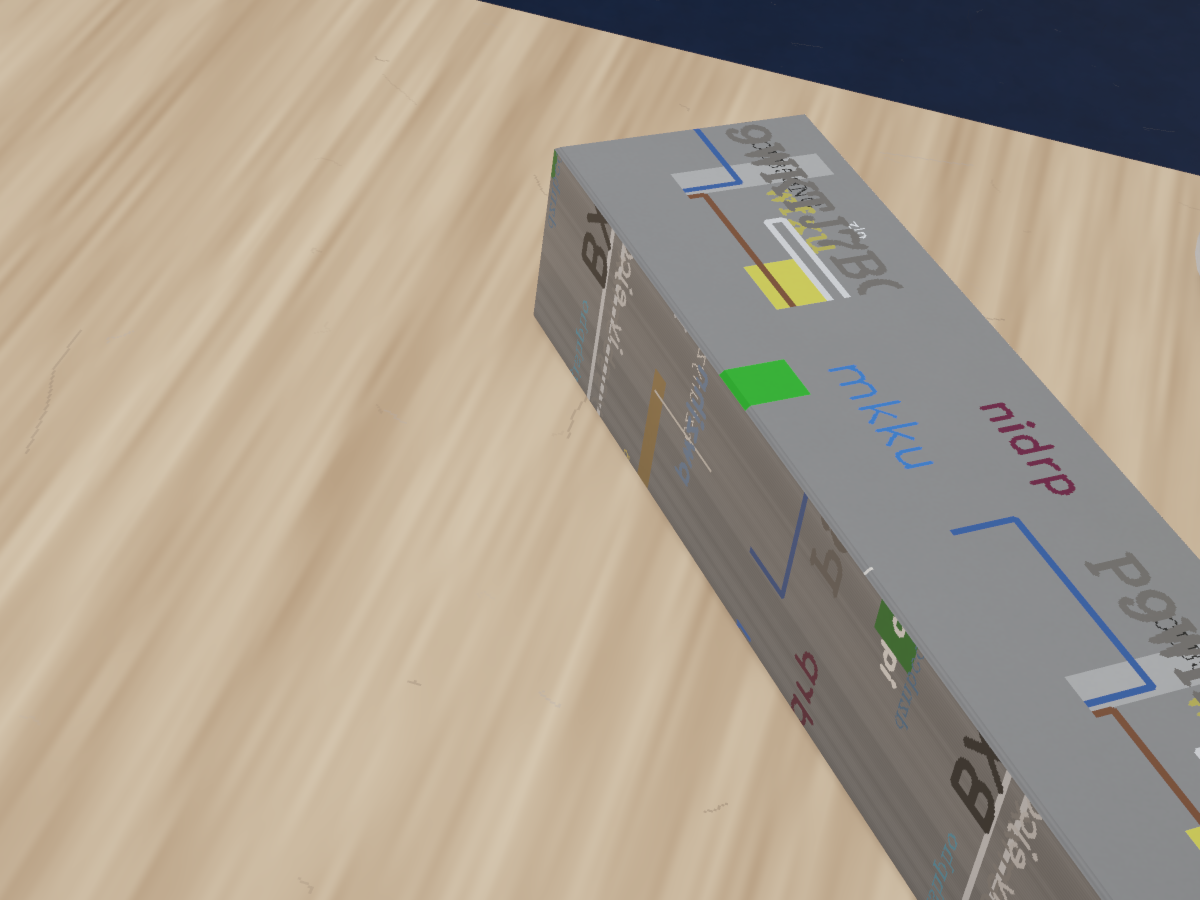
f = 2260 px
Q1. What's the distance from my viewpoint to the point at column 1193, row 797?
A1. Roughly 0.284 m

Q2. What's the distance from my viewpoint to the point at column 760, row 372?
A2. Roughly 0.341 m

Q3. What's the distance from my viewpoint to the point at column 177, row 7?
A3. Roughly 0.475 m

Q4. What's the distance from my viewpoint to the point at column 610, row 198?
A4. Roughly 0.372 m

